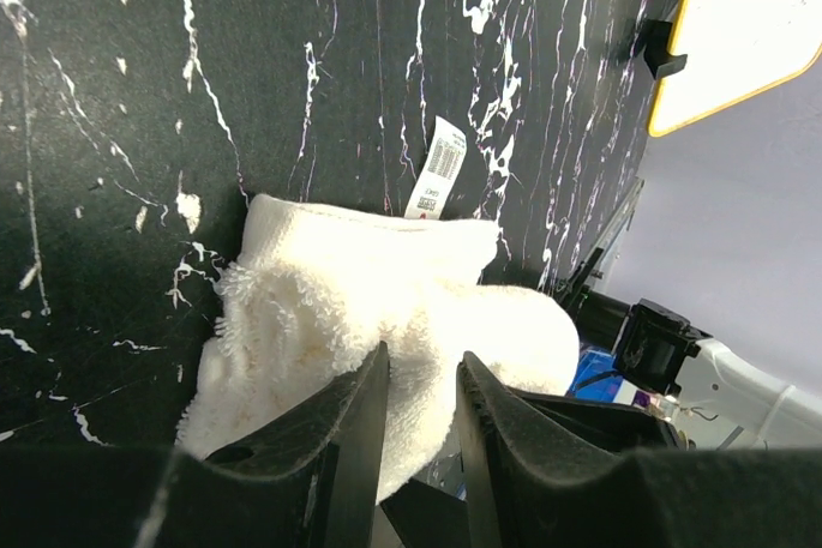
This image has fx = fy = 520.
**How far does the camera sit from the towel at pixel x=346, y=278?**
About 13cm

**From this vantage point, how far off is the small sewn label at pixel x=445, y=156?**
About 20cm

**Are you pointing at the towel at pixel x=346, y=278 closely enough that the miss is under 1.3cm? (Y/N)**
N

